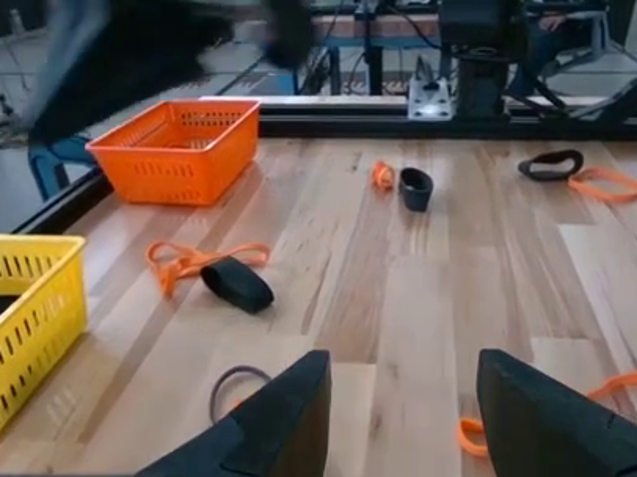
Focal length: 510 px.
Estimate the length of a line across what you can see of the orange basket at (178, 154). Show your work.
Real size ~ 15.3 cm
Opposite edges: (91, 152), (254, 152)
Size in pixels = 254 - 91 = 163 px
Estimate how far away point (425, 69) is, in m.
0.72
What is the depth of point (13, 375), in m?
0.25
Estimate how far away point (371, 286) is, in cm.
34.9
